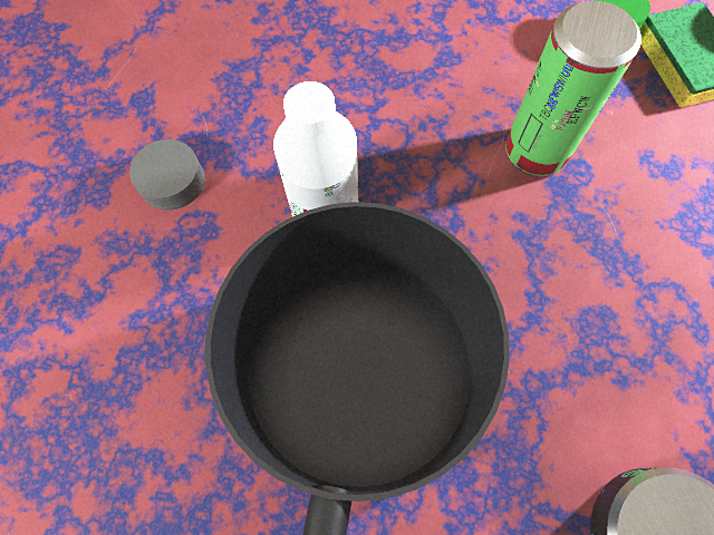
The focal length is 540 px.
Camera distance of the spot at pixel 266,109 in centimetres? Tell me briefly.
Looks like 47.7 cm.

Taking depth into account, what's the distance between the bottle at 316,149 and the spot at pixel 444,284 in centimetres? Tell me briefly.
About 13.0 cm, straight-line.

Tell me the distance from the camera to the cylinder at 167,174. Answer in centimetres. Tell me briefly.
Estimated at 43.0 cm.

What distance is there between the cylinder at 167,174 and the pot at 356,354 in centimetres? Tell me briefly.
roughly 20.6 cm

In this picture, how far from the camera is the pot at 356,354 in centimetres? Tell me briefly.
I'd say 39.3 cm.

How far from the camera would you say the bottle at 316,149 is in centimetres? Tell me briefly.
It's 33.2 cm away.

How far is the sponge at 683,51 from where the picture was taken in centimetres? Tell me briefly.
Roughly 46.2 cm.

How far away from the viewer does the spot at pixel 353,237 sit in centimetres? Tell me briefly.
Roughly 37.5 cm from the viewpoint.

